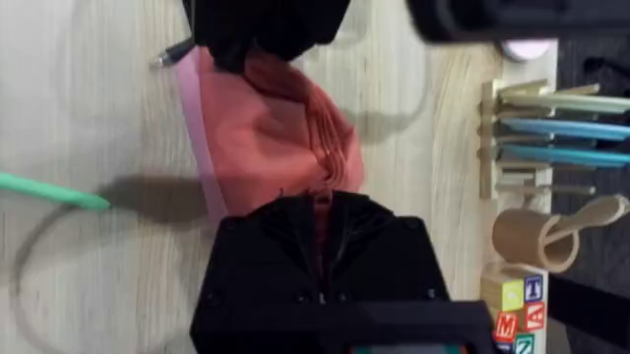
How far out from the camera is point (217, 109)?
0.774ft

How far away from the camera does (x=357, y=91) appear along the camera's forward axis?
342mm

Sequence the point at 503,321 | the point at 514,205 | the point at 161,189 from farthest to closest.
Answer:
the point at 514,205 → the point at 503,321 → the point at 161,189

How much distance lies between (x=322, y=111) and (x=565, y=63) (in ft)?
6.249

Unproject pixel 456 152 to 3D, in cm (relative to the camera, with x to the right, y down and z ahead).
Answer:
(14.6, -2.0, 38.5)

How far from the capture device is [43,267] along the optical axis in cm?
25.6

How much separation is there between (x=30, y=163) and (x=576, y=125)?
0.423m

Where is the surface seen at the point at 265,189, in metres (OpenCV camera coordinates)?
(-0.035, 0.011, 0.231)

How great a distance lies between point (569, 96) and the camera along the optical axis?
1.011 feet

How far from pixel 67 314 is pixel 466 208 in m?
0.372

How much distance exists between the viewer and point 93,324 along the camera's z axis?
0.268m

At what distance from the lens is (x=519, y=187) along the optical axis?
0.364 m

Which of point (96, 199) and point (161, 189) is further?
point (161, 189)

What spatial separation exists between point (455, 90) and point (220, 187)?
0.898 ft

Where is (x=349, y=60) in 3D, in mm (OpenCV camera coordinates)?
(29, -105, 338)

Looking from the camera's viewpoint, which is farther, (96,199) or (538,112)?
(538,112)

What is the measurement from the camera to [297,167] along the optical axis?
0.772ft

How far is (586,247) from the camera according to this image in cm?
175.7

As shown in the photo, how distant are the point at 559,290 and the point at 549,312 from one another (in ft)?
0.290

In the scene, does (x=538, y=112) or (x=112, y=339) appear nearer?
(x=112, y=339)

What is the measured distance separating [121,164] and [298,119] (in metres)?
0.142

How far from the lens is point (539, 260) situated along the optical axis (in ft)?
1.173

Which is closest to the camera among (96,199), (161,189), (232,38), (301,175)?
(232,38)
